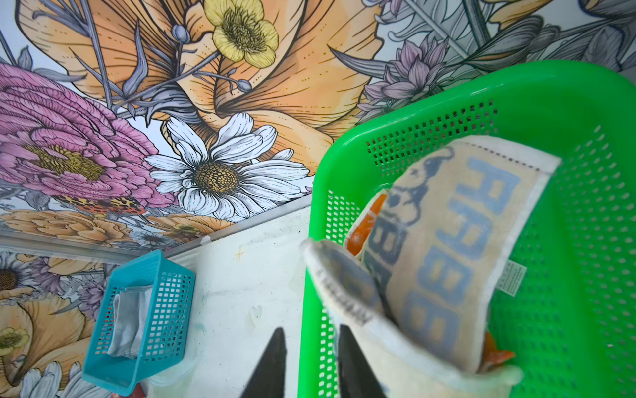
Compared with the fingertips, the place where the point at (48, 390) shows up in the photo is lower.
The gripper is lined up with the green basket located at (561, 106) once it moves 20.8 cm right and 7.7 cm up.
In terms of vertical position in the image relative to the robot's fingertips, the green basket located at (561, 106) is further up.
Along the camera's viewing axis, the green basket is 18.4 cm out.
